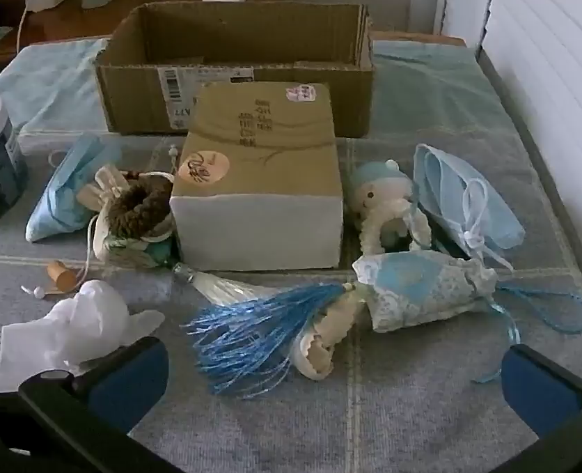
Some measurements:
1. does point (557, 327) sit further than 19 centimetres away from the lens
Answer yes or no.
yes
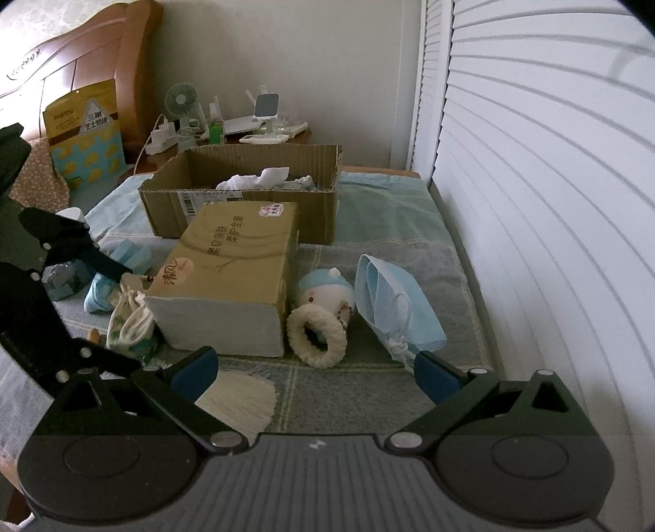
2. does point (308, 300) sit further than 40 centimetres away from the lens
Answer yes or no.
no
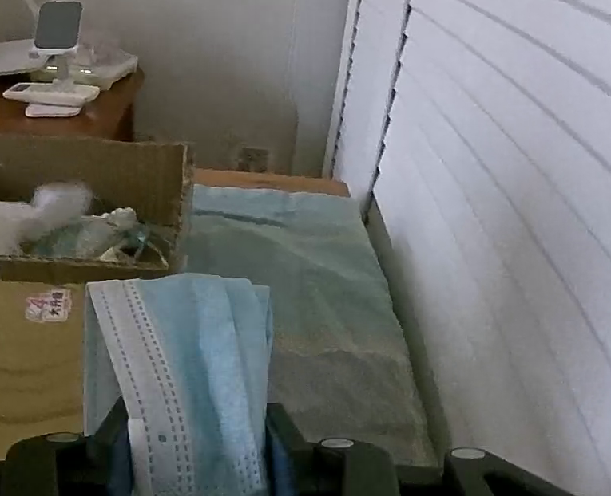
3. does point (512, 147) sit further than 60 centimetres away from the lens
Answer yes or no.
no
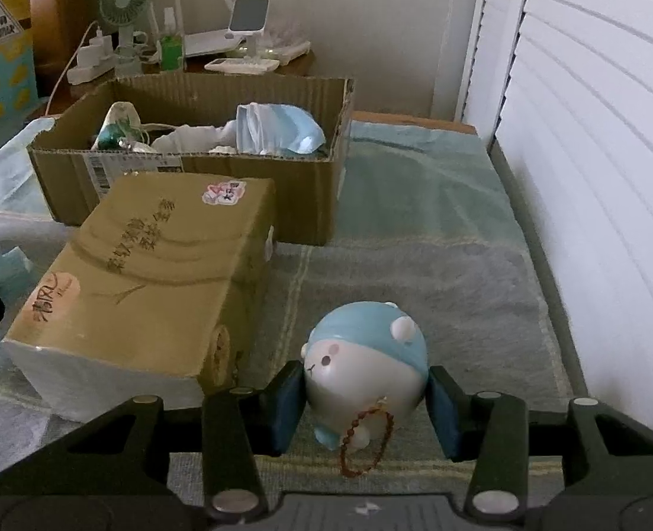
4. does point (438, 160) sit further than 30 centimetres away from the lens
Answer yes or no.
yes
